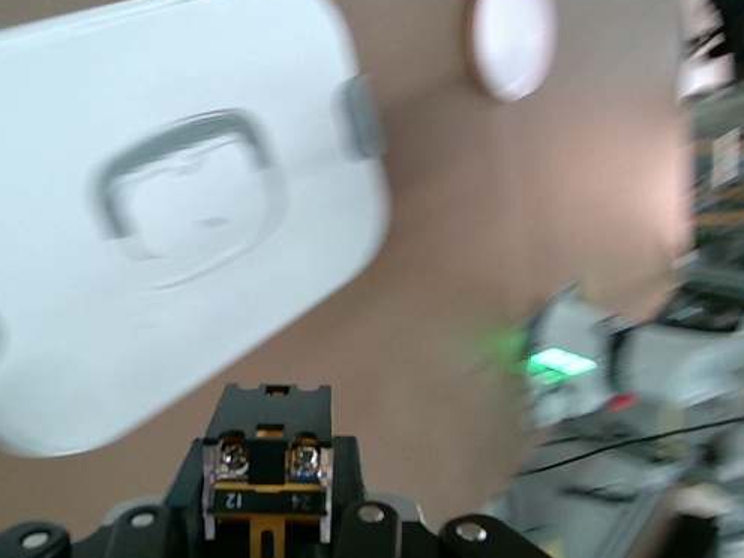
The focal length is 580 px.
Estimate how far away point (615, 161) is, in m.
1.129
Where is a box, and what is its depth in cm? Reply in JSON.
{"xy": [21, 141], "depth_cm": 30.3}
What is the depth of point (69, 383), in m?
0.336
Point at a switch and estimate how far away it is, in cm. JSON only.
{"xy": [264, 477], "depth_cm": 12.7}
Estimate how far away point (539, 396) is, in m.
1.019
